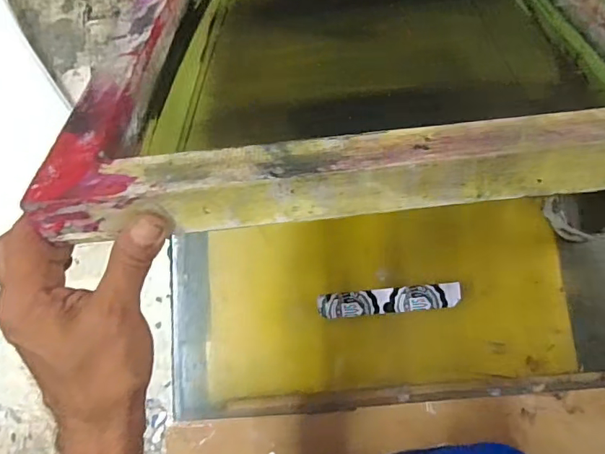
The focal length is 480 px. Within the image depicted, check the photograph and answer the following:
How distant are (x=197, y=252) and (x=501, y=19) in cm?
40.2

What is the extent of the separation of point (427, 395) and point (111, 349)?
36.6cm

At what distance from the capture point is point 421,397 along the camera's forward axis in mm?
516

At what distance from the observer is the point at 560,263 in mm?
561

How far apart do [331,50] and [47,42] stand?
41.2 centimetres

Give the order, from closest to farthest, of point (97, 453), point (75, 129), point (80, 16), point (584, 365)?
1. point (97, 453)
2. point (75, 129)
3. point (584, 365)
4. point (80, 16)

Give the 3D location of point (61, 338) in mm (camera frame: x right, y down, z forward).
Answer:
(-121, 55, 258)

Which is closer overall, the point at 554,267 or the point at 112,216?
the point at 112,216

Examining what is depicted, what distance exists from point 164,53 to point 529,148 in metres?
0.296

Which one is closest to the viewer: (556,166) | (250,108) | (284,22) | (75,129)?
(556,166)

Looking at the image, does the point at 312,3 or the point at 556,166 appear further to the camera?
the point at 312,3

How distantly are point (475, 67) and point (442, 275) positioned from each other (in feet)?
0.969

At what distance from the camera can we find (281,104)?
1.178ft

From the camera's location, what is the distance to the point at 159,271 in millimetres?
569

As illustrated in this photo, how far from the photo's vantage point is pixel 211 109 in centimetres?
35.9

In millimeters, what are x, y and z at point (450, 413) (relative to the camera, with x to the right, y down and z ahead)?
(158, 195, 510)

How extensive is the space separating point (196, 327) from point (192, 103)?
287mm

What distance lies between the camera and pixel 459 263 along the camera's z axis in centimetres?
58.4

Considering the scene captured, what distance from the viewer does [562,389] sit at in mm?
502

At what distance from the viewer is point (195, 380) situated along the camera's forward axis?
0.553 m

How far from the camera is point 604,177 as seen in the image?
0.250 m

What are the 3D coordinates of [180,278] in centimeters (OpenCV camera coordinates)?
(-13.7, 5.6, 56.4)

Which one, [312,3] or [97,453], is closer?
[97,453]
